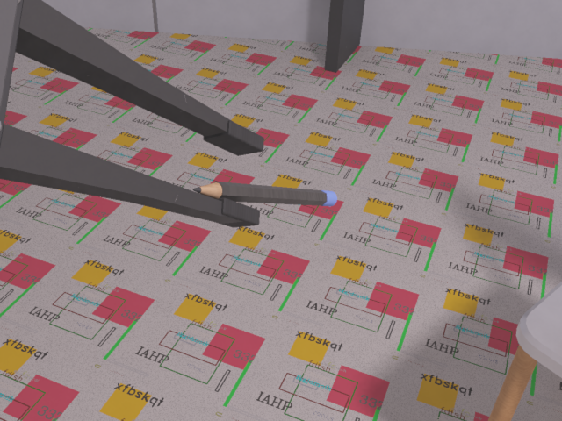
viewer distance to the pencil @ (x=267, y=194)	10 inches
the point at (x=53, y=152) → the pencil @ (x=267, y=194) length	4 inches
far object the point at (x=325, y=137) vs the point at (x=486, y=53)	the point at (x=486, y=53)
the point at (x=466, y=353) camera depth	53 inches
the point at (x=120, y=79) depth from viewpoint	7 inches
